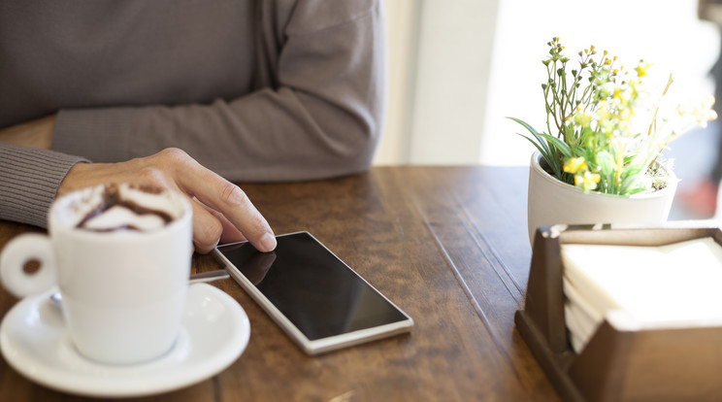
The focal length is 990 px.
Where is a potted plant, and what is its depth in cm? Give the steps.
Location: (603, 145)
Opposite edges: (591, 222), (614, 57)
Apparent span = sqrt((614 - 591)^2 + (222 - 57)^2) = 167 px
Physical span: about 11.8 cm
Depth = focal length * physical span / apparent span = 990 * 11.8 / 167 = 70.0 cm
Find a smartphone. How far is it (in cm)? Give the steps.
Location: (312, 294)
Opposite edges: (217, 248), (408, 331)
Apparent span = sqrt((408 - 217)^2 + (331 - 248)^2) = 208 px
Physical span: about 14.6 cm
Depth = focal length * physical span / apparent span = 990 * 14.6 / 208 = 69.5 cm
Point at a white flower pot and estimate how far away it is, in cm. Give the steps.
Location: (589, 204)
Opposite edges: (529, 198), (669, 208)
Apparent span = sqrt((669 - 529)^2 + (208 - 198)^2) = 140 px
Physical span: about 9.9 cm
Depth = focal length * physical span / apparent span = 990 * 9.9 / 140 = 70.0 cm
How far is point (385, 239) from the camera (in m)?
0.821
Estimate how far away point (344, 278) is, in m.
0.726
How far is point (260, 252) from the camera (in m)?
0.757
